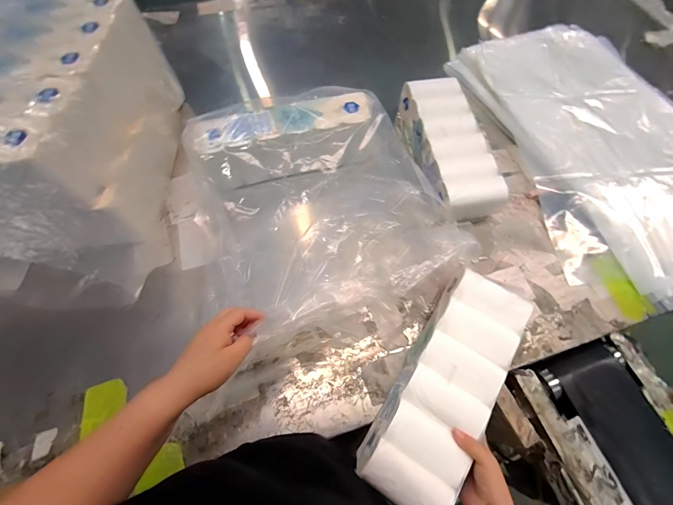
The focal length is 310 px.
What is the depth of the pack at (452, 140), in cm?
74.7
